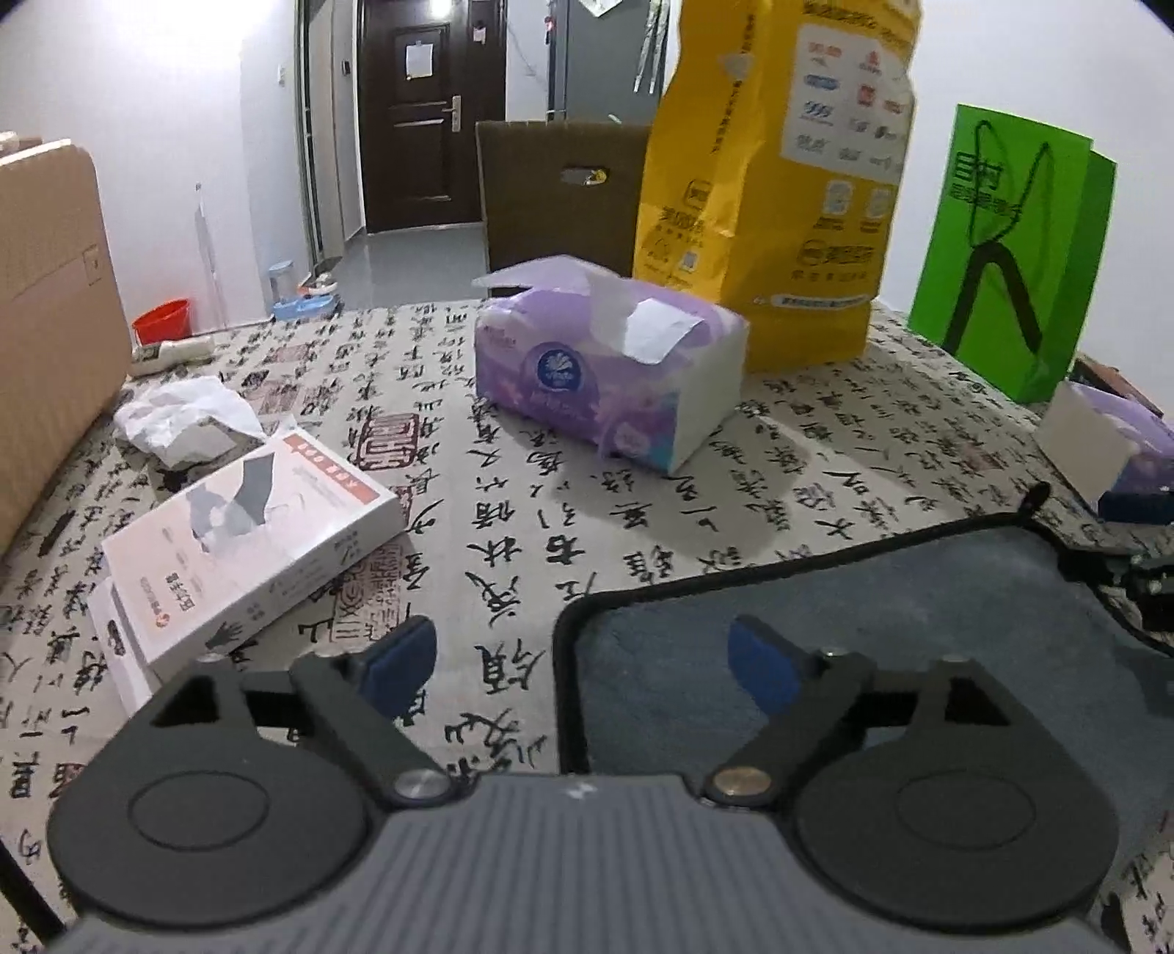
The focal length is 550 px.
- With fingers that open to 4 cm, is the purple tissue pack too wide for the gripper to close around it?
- Yep
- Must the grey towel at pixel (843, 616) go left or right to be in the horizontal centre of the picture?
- Left
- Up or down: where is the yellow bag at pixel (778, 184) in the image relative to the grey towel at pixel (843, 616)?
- Up
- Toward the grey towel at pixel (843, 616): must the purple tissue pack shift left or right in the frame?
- Right
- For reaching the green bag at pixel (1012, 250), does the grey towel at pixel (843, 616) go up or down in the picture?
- Up
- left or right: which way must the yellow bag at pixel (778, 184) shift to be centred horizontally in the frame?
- Left
